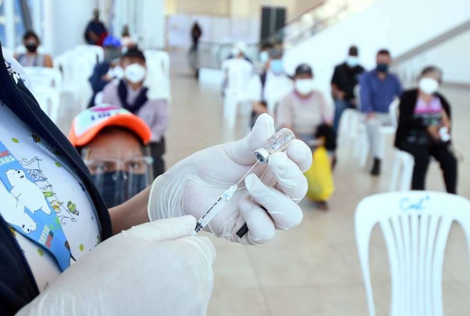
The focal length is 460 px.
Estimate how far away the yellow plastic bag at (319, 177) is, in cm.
330.1
